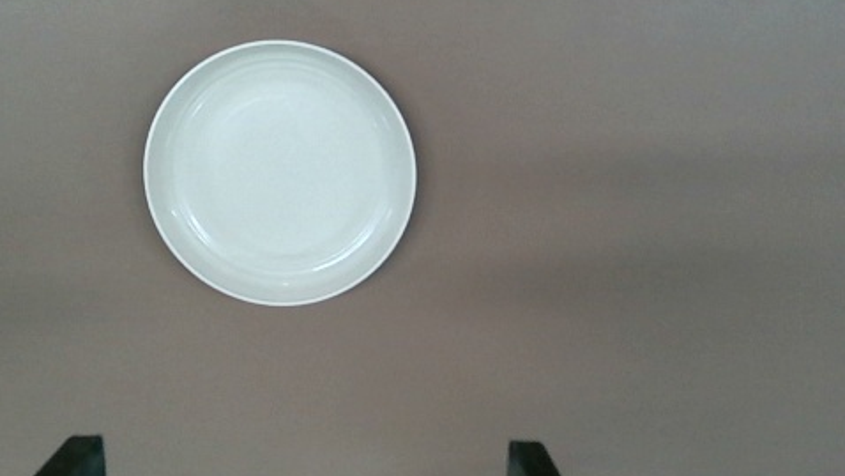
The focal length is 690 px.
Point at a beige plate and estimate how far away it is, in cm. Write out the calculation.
Location: (280, 170)
Edges: (144, 173), (416, 173)
Span in the image = 416 - 144 = 272 px
Physical span ≈ 20.0 cm
Distance = focal length · physical span / span in the image = 690 · 20.0 / 272 = 50.7 cm
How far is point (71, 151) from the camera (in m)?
0.518
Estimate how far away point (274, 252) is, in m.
0.535
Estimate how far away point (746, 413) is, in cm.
58.4
